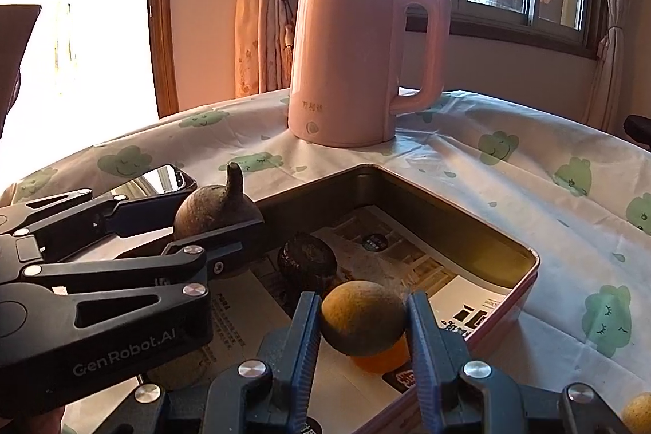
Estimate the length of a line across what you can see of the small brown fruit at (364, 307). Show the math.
True span: about 2.5 cm
Edges: (364, 281), (364, 356)
Apparent span = 356 - 281 = 75 px
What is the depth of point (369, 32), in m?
0.346
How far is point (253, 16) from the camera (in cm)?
82.6
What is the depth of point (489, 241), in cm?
20.5
